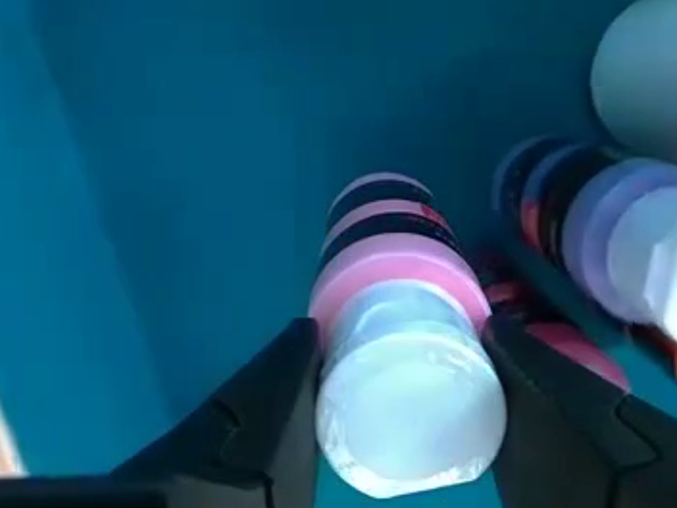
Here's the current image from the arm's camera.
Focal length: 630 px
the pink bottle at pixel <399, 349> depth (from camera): 8.3 cm
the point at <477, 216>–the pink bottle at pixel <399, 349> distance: 12.6 cm
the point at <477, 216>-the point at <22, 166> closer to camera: the point at <22, 166>
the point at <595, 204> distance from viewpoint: 12.7 cm
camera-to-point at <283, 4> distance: 18.5 cm
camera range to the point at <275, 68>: 19.0 cm
